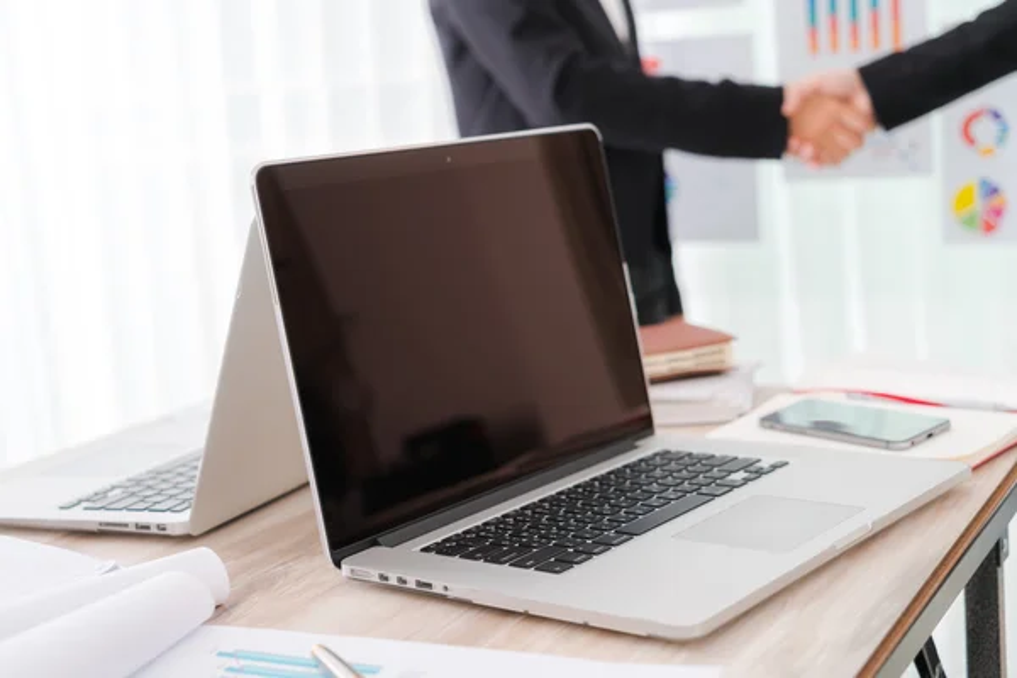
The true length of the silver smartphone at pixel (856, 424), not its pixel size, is 13 cm.
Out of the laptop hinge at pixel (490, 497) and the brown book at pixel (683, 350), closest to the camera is the laptop hinge.
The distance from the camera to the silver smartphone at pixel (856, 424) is 147 cm.
